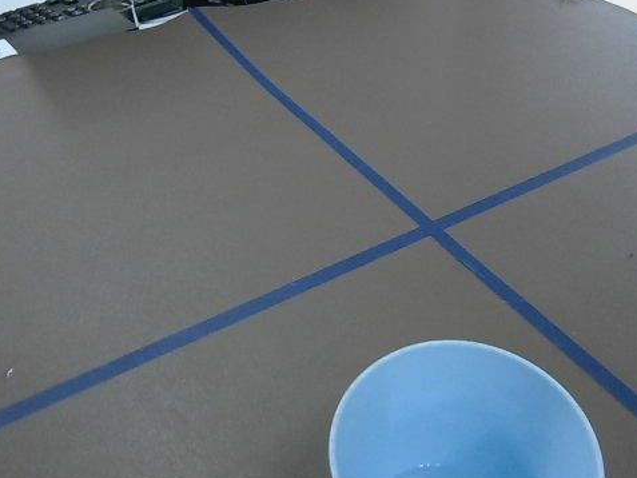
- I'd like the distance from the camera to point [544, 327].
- 12.5 inches or so.
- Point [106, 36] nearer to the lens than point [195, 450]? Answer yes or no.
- No.
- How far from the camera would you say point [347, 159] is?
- Looks like 17.4 inches.
